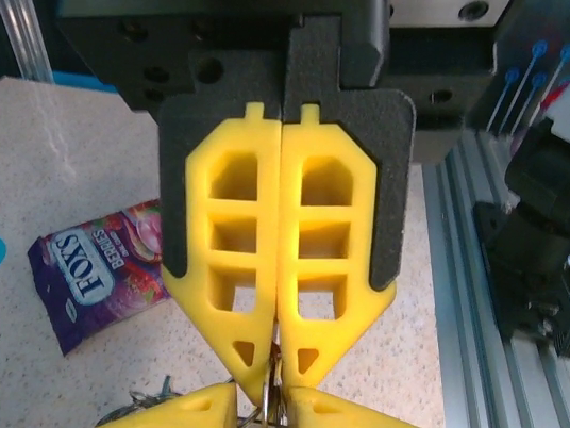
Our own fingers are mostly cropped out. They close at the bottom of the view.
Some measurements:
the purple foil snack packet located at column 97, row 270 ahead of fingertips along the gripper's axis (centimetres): 24.3
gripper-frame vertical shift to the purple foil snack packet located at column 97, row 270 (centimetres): 10.2 down
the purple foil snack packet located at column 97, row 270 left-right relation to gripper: left
